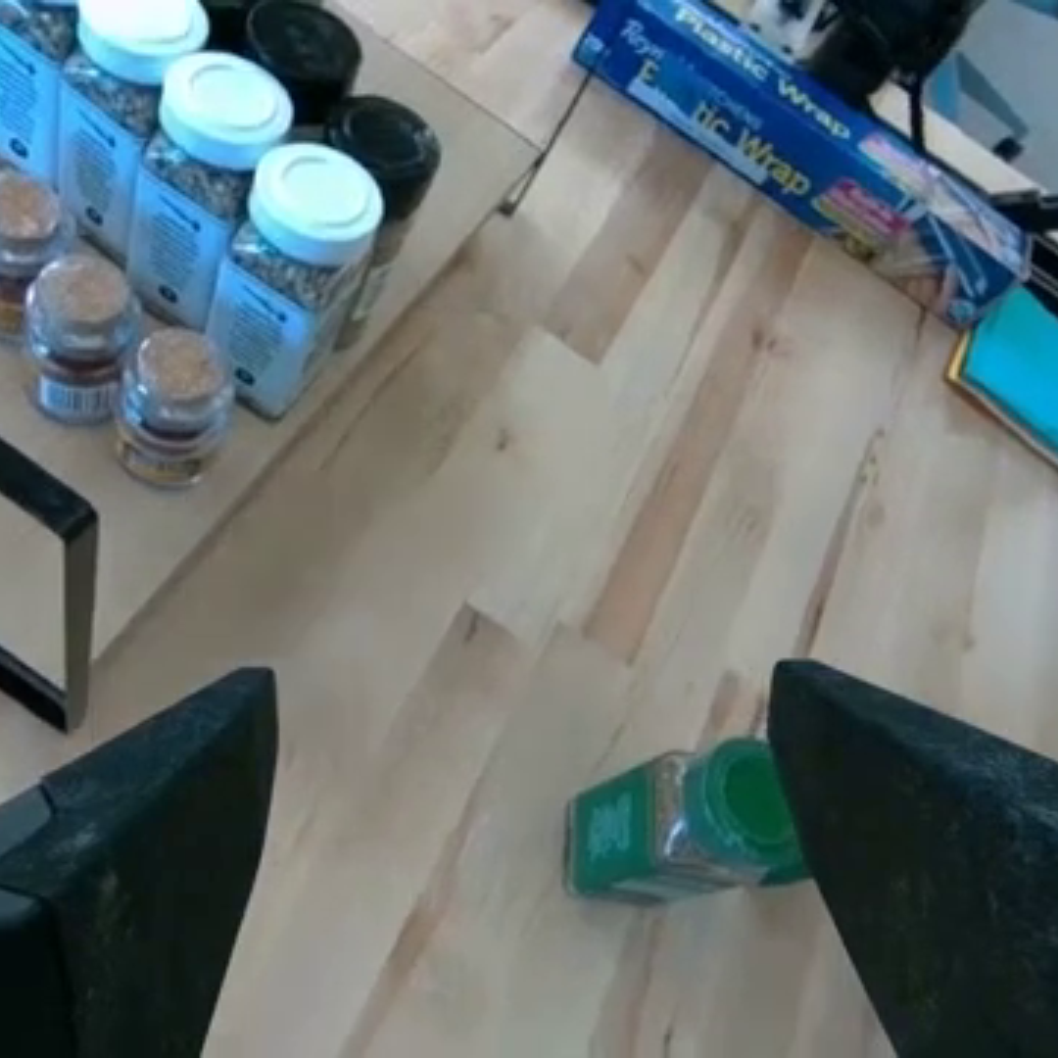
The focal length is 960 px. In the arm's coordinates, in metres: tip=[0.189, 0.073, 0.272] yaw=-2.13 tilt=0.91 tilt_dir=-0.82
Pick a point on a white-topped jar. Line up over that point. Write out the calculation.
White-topped jar: pixel (307, 236)
Spot straight below the gripper: (212, 961)
Gap right in the image ≈ -0.010 m (measured in the arm's xy plane; from this camera angle, the point appears right of the landing spot)
Gap up in the image ≈ 0.207 m
Image right, in the arm's axes = (cos(yaw), sin(yaw)) = (cos(-2.13), sin(-2.13)) = (-0.531, -0.848)
Image up, in the arm's axes = (-sin(yaw), cos(yaw)) = (0.848, -0.531)
Move = gap right × image right + gap up × image up = -0.010 × (-0.531, -0.848) + 0.207 × (0.848, -0.531) = (0.181, -0.101) m
New position = tip + move = (0.189, 0.073) + (0.181, -0.101) = (0.370, -0.028) m
Distance to move = √(0.181² + (-0.101)²) = 0.207 m
Already lined up (within 0.02 m)? 0.207 ≥ 0.02, so no
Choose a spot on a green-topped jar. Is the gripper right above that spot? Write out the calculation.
Green-topped jar: pixel (686, 833)
Spot straight below the gripper: (212, 961)
Gap right in the image ≈ 0.148 m
Gap up in the image ≈ 0.037 m
Image right, in the arm's axes = (cos(yaw), sin(yaw)) = (cos(-2.13), sin(-2.13)) = (-0.531, -0.848)
Image up, in the arm's axes = (-sin(yaw), cos(yaw)) = (0.848, -0.531)
Move = gap right × image right + gap up × image up = 0.148 × (-0.531, -0.848) + 0.037 × (0.848, -0.531) = (-0.047, -0.145) m
New position = tip + move = (0.189, 0.073) + (-0.047, -0.145) = (0.142, -0.072) m
Distance to move = √((-0.047)² + (-0.145)²) = 0.152 m
Lined up (within 0.02 m)? 0.152 ≥ 0.02, so no
